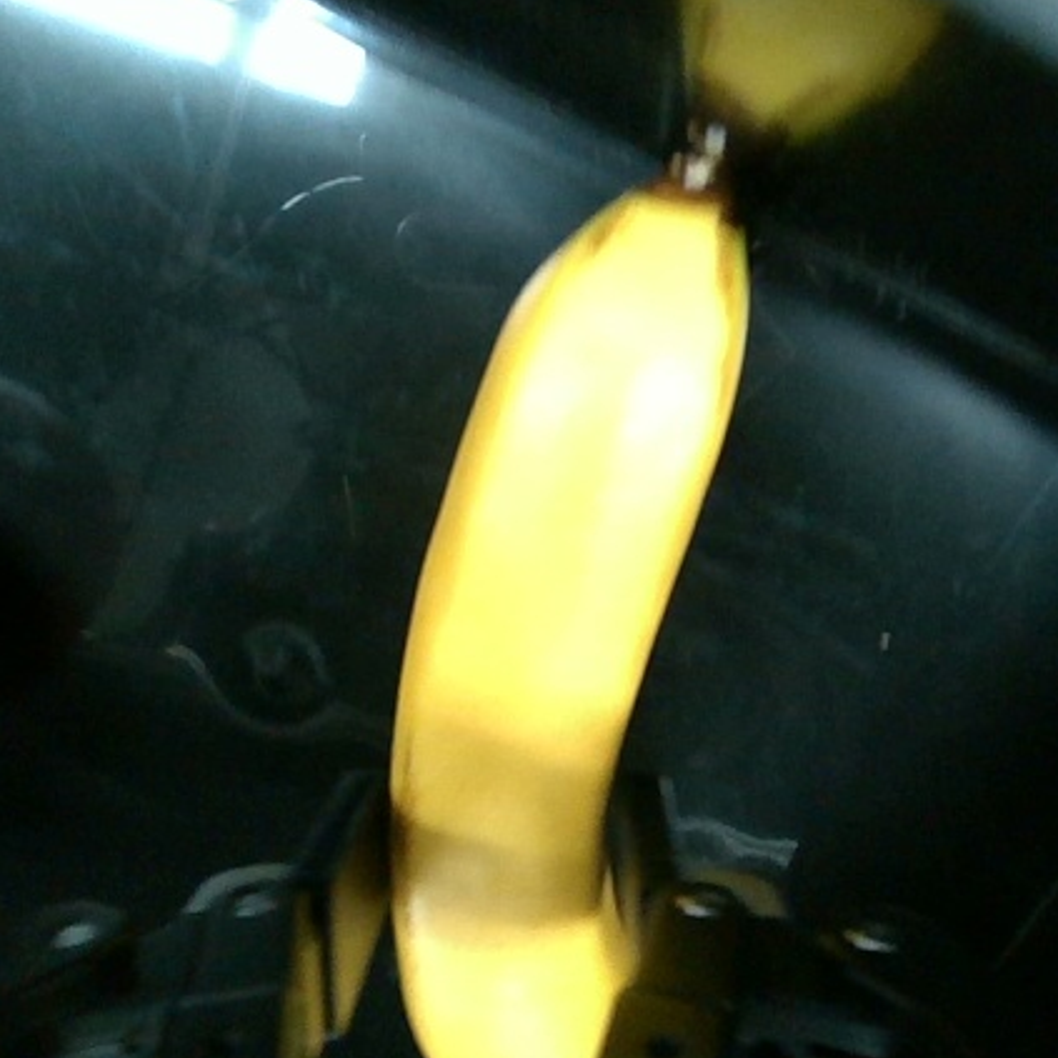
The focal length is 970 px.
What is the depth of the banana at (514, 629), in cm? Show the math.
Physical size: about 3.2 cm
Endpoints: (413, 611), (649, 653)
Apparent size = sqrt((649 - 413)^2 + (653 - 611)^2) = 240 px
Distance from the camera = focal length * physical size / apparent size = 970 * 3.2 / 240 = 12.9 cm
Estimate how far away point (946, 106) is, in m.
0.069
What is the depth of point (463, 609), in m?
0.126
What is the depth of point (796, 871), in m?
0.180
